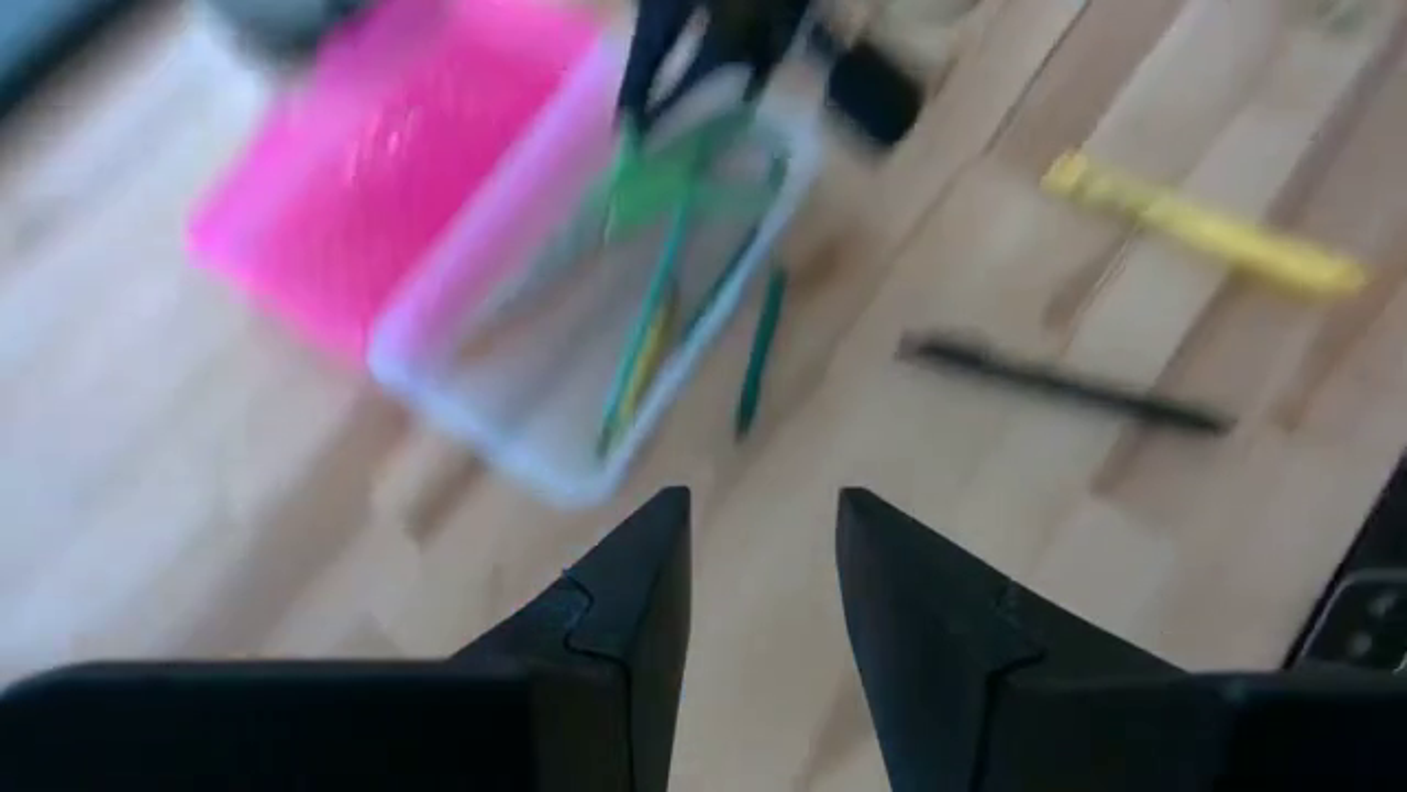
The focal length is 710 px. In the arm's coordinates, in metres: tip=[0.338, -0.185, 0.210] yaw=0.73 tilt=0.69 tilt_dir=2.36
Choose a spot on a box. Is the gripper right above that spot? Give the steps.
Box: pixel (596, 311)
Spot straight below the gripper: (757, 606)
Gap right in the image ≈ -0.077 m
Gap up in the image ≈ 0.142 m
Image right, in the arm's axes = (cos(yaw), sin(yaw)) = (cos(0.73), sin(0.73)) = (0.745, 0.667)
Image up, in the arm's axes = (-sin(yaw), cos(yaw)) = (-0.667, 0.745)
Move = gap right × image right + gap up × image up = -0.077 × (0.745, 0.667) + 0.142 × (-0.667, 0.745) = (-0.152, 0.054) m
Target = tip + move = (0.338, -0.185) + (-0.152, 0.054) = (0.186, -0.131) m
Length of the move = √((-0.152)² + 0.054²) = 0.161 m
Lined up (within 0.02 m)? 0.161 ≥ 0.02, so no
